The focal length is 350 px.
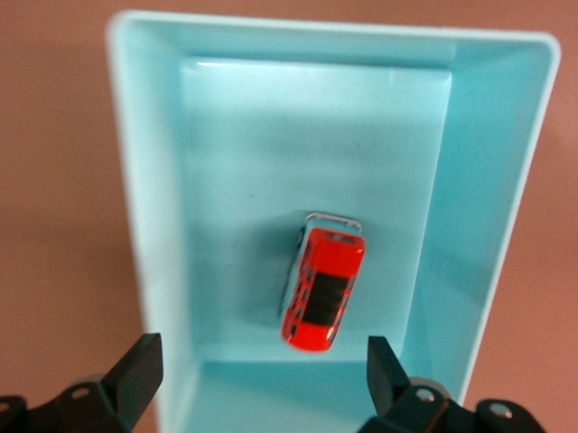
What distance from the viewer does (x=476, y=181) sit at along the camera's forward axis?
0.261m

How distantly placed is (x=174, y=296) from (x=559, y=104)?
36.5cm

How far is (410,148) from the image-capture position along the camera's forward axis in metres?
0.307

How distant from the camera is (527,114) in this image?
8.40 inches

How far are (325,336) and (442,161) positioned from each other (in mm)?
184

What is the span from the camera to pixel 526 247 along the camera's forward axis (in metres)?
0.347

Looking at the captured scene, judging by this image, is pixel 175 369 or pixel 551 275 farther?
pixel 551 275

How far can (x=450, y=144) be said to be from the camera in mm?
293

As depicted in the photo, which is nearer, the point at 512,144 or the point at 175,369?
the point at 512,144

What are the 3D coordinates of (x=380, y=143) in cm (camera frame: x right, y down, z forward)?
(7.8, -6.5, 30.4)

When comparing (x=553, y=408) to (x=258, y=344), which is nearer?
(x=258, y=344)

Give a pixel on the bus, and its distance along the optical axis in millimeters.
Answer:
(324, 288), 287 millimeters

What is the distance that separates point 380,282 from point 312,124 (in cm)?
17.2

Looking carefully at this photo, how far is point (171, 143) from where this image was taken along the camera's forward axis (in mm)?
262

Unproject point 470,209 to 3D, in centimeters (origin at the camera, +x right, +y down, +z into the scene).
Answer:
(13.8, -0.6, 26.6)

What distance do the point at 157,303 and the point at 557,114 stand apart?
1.199 ft

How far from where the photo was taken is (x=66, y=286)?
1.102ft

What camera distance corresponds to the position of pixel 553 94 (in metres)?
0.296
